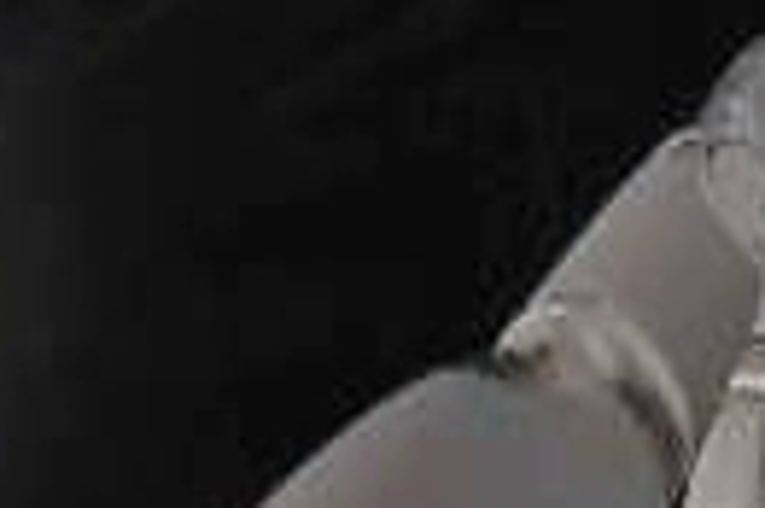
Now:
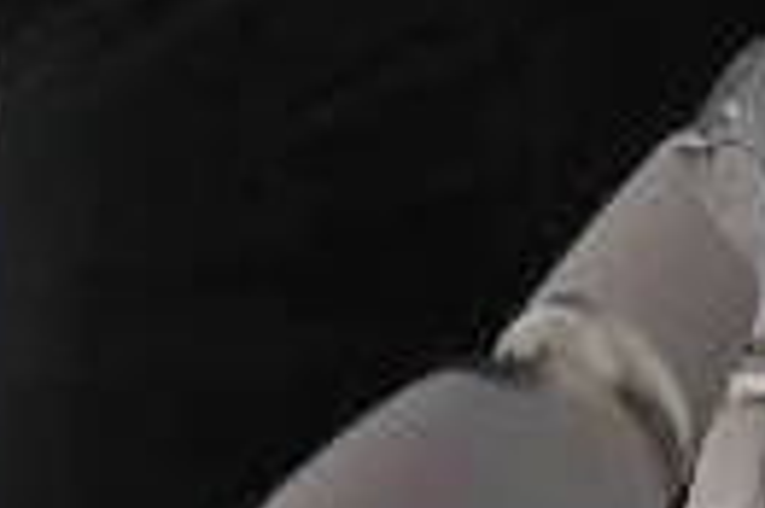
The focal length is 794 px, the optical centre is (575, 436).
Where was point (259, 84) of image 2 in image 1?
[250, 54]
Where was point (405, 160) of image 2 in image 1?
[398, 121]
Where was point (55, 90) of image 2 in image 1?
[46, 73]
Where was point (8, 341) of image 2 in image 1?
[8, 325]
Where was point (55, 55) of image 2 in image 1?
[45, 39]
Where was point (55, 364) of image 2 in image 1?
[55, 344]
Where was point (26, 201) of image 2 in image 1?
[21, 185]
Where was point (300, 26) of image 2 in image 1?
out of view
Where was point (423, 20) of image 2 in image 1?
out of view
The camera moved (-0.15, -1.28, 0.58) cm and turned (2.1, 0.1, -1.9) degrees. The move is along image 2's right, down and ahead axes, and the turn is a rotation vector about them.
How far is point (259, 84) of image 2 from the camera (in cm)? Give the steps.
In image 1: (250, 54)
Lens distortion: too large to triangulate
Estimated depth ~ 103.1 cm
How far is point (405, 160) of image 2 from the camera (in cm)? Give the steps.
In image 1: (398, 121)
Lens distortion: too large to triangulate
Estimated depth ~ 91.1 cm
